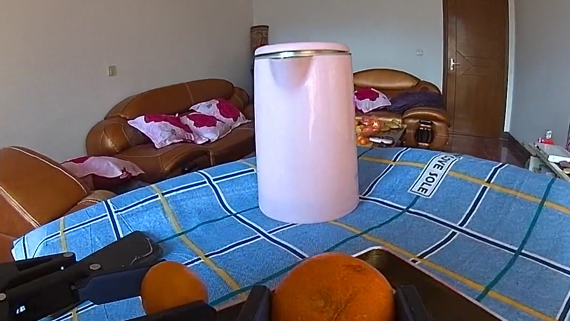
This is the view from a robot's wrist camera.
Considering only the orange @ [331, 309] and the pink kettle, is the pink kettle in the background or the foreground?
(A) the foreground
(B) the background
B

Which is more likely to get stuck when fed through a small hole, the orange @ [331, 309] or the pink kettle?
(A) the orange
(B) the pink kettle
B

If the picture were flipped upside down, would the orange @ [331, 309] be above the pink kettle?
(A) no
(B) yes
B

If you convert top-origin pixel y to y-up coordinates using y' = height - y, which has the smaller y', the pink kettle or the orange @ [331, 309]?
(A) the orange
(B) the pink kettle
A

